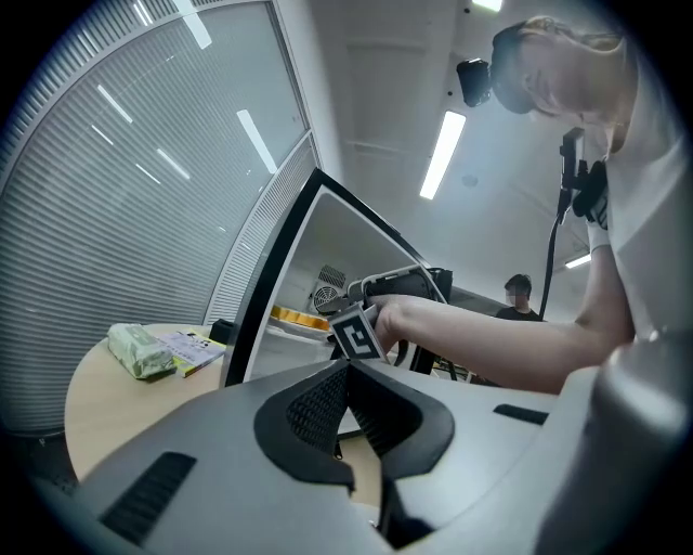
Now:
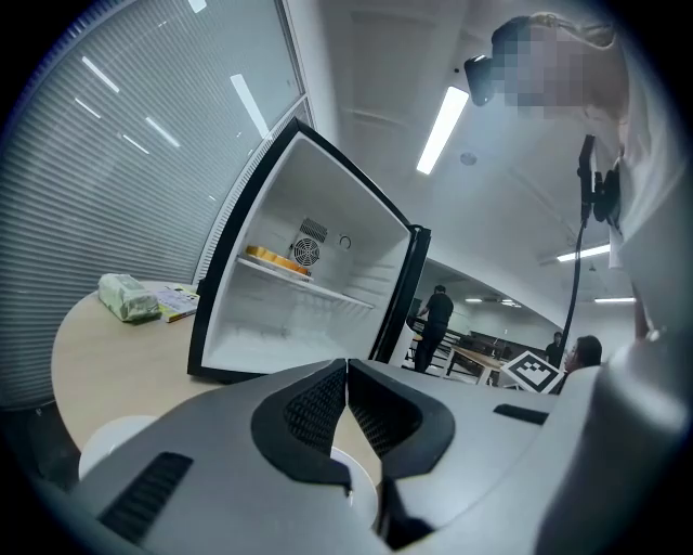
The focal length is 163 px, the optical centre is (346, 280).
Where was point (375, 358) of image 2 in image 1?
hidden
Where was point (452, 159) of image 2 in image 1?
[453, 183]
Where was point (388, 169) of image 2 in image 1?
[391, 197]
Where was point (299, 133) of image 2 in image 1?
[322, 187]
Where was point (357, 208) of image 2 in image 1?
[379, 256]
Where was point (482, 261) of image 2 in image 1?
[491, 280]
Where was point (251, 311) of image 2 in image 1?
[271, 364]
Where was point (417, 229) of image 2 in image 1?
[437, 271]
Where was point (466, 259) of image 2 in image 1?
[475, 280]
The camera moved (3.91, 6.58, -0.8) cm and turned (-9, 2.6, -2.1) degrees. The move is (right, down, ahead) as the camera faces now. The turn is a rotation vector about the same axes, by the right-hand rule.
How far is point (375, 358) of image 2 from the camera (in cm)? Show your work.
Same point in image 1: hidden, so can't triangulate
Depth ≈ 42.5 cm
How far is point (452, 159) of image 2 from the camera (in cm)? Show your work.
Same point in image 1: (453, 183)
Lens distortion: too large to triangulate
Depth ≈ 200.3 cm
